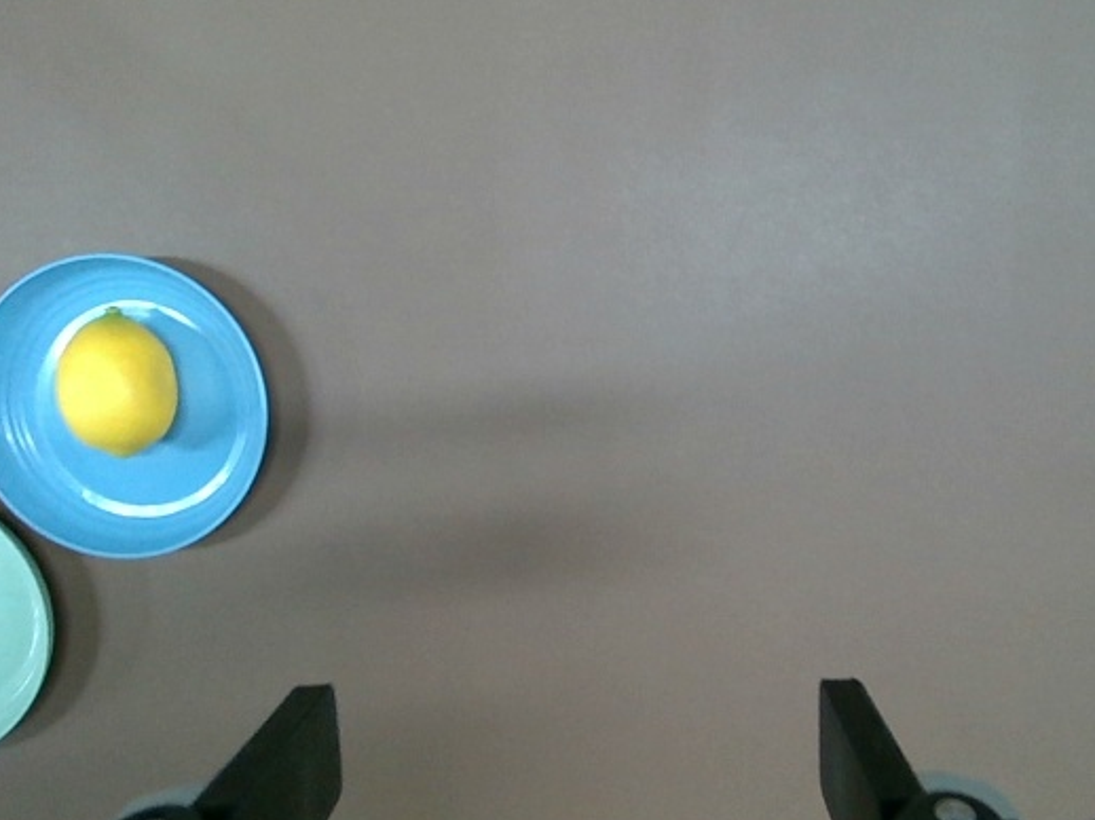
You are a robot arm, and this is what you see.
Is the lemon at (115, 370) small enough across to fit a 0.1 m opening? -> Yes
